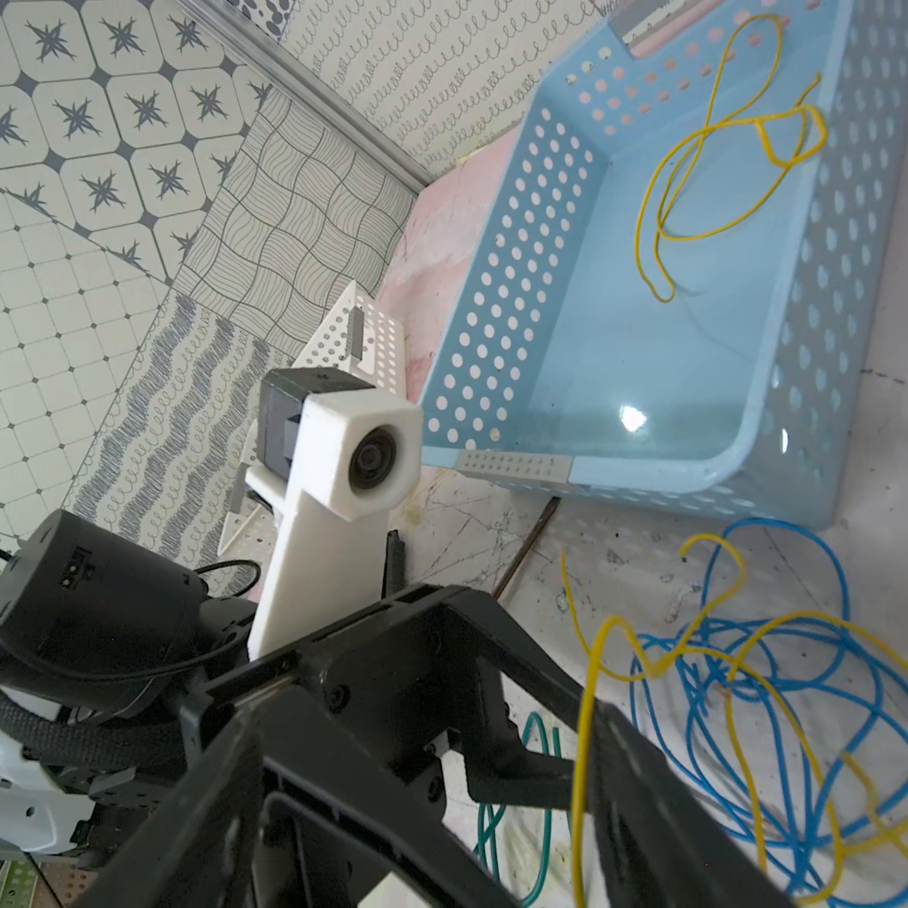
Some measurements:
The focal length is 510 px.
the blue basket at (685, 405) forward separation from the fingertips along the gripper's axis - 18.3 cm
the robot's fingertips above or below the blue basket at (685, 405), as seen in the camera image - below
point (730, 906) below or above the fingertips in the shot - below
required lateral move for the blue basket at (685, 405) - right
